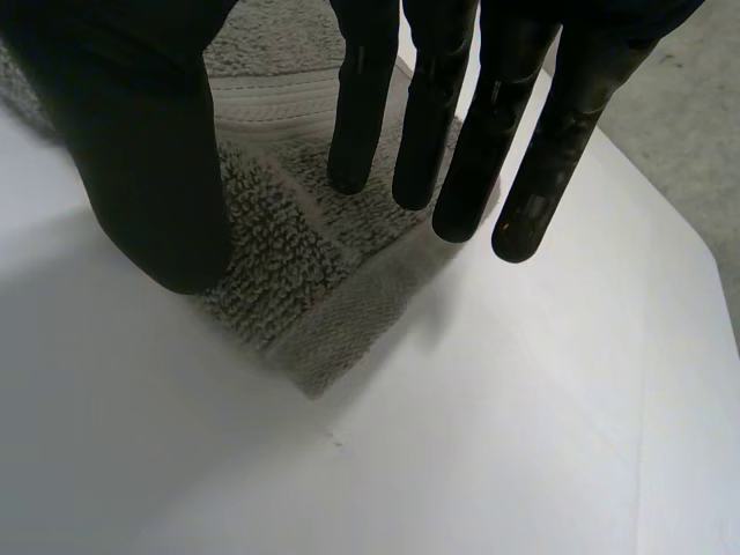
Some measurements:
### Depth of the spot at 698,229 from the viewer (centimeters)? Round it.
approximately 62 cm

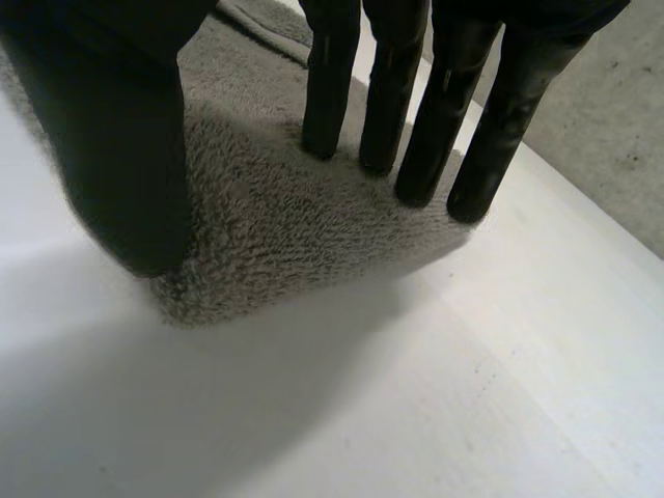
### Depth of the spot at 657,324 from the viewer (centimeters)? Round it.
approximately 45 cm

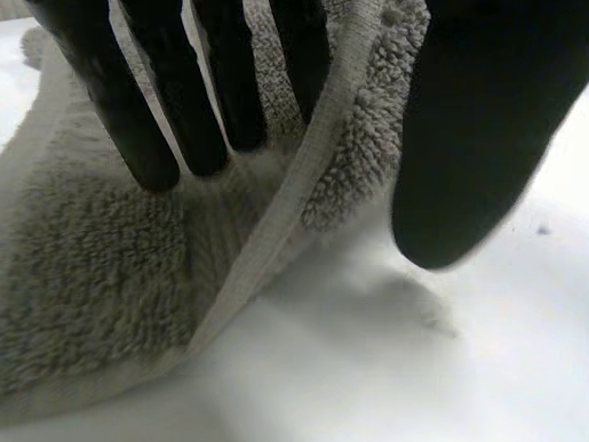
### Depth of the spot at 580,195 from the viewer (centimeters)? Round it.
approximately 24 cm

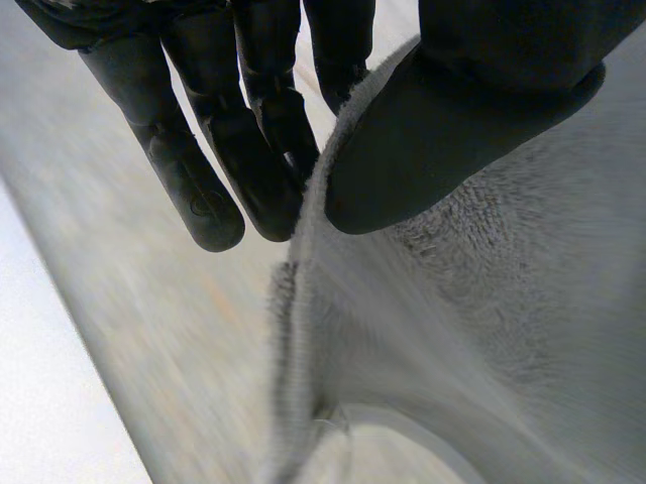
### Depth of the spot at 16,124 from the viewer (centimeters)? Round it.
approximately 79 cm

